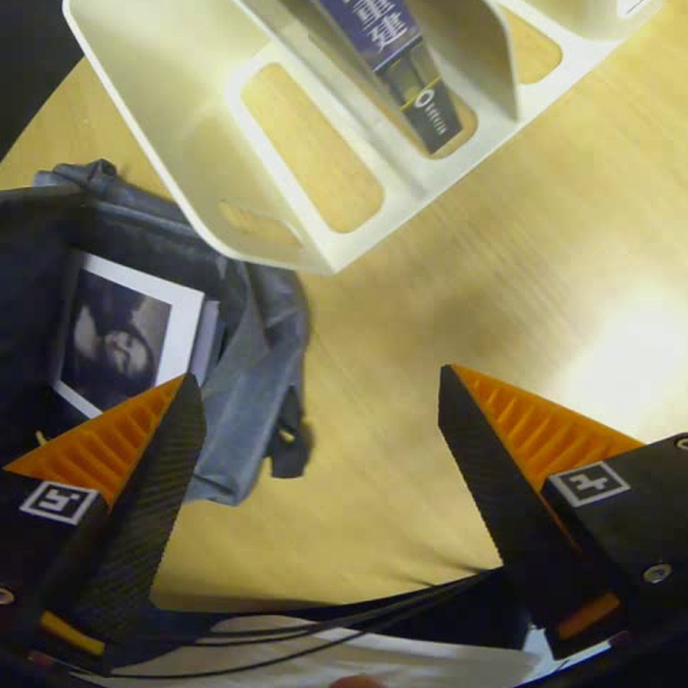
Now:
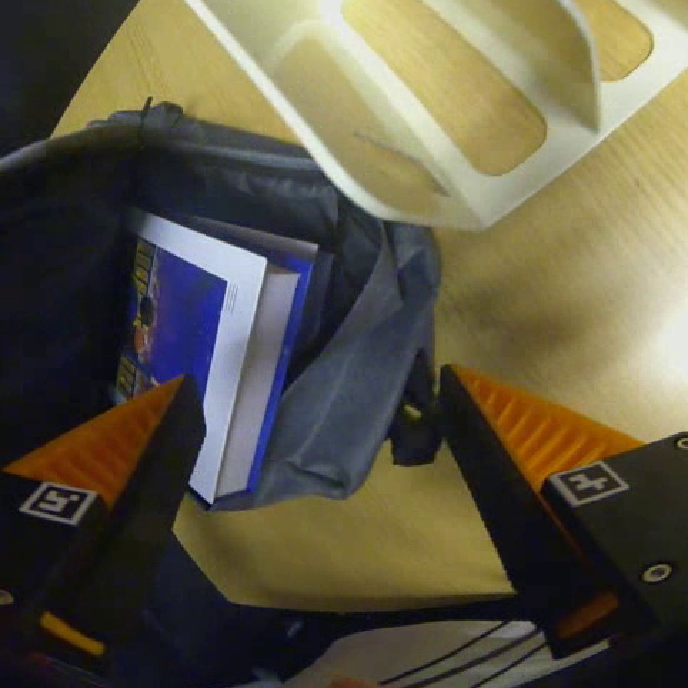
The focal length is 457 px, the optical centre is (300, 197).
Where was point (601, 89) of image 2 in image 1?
[429, 165]
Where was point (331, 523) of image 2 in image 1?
[230, 517]
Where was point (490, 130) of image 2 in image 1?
[342, 196]
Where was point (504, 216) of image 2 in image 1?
[349, 264]
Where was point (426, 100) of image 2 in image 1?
[296, 172]
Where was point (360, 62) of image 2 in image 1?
[250, 137]
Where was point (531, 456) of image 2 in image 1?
on the gripper
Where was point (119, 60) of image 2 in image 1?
[56, 116]
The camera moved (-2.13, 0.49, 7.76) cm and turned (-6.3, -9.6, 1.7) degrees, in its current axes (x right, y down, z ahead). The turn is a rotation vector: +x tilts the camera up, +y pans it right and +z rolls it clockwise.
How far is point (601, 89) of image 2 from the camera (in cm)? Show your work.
Match in image 1: (429, 165)
Lens distortion: too large to triangulate
Depth ≈ 19.0 cm
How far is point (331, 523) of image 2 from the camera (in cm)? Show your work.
Match in image 1: (230, 517)
Lens distortion: too large to triangulate
Depth ≈ 24.9 cm
